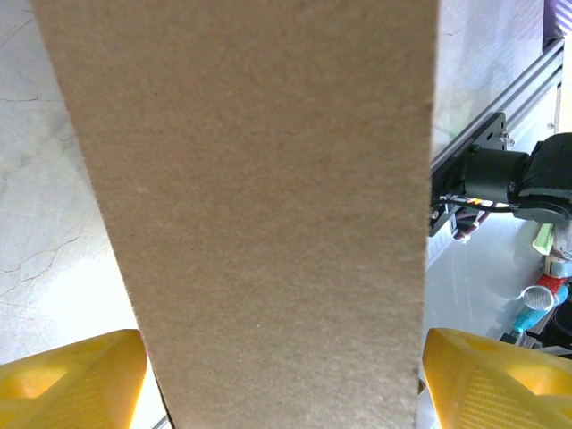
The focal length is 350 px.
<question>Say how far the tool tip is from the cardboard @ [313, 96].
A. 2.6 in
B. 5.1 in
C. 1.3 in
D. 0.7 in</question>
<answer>A.</answer>
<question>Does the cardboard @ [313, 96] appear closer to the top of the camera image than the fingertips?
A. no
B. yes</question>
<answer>B.</answer>
